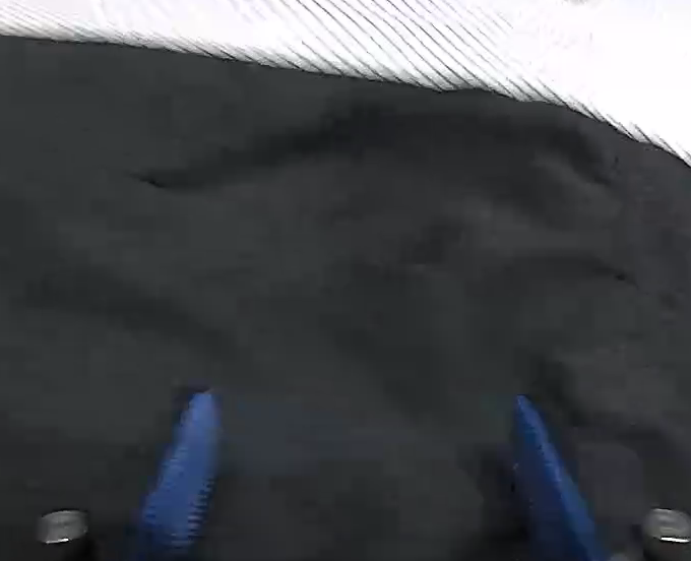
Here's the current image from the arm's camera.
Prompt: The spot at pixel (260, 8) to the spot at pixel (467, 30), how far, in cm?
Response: roughly 12.8 centimeters

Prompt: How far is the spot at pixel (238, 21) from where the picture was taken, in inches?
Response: roughly 12.7 inches

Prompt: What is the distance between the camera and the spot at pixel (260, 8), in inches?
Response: roughly 13.2 inches

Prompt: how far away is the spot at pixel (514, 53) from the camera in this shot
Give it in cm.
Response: roughly 35.4 centimeters

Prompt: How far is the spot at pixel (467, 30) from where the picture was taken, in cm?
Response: roughly 36.3 centimeters

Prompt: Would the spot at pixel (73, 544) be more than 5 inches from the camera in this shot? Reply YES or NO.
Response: NO

